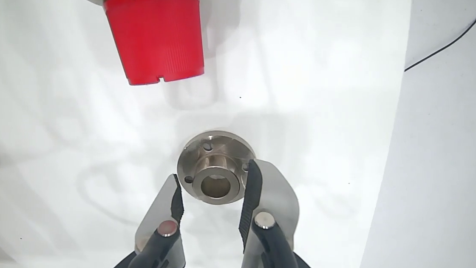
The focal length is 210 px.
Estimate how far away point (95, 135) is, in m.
0.141
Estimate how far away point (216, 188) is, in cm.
12.8
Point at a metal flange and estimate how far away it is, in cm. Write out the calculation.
Location: (210, 155)
Opposite edges: (203, 201), (225, 131)
Size in pixels = sqrt((225 - 203)^2 + (201 - 131)^2) = 73 px
True size: about 4.6 cm
Distance = focal length * true size / size in pixels = 210 * 4.6 / 73 = 13.2 cm
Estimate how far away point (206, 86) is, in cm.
11.9
